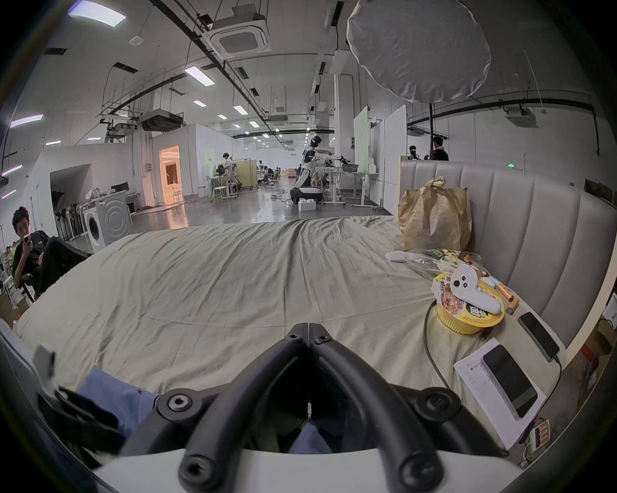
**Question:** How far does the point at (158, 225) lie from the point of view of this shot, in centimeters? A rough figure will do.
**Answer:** Looks like 346 cm.

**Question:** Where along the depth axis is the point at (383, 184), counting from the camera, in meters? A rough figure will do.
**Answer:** Its depth is about 3.28 m.

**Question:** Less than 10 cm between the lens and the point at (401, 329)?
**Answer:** nope

